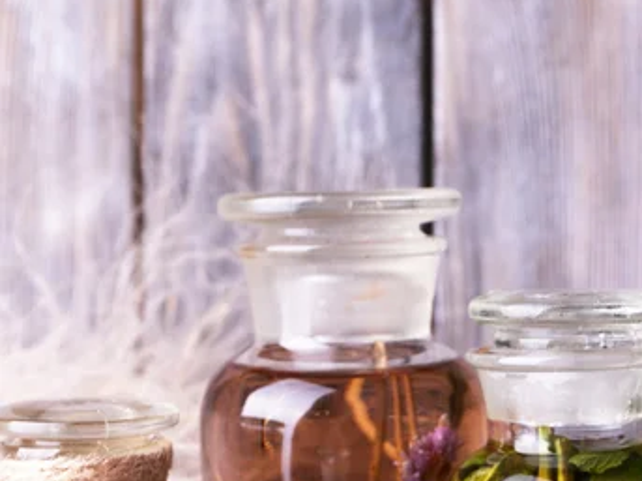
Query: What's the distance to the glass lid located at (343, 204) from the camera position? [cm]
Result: Approximately 72.0 centimeters.
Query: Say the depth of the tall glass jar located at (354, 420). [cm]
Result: Approximately 71.7 centimeters.
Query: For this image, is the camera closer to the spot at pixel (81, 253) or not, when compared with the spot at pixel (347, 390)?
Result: Nope.
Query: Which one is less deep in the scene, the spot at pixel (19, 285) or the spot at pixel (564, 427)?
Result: The spot at pixel (564, 427).
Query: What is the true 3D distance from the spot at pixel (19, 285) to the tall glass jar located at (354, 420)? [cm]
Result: Approximately 28.7 centimeters.
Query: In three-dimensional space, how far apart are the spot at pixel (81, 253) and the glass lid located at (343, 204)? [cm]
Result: Approximately 26.9 centimeters.
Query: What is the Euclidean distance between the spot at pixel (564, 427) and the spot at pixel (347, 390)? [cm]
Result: Approximately 7.5 centimeters.
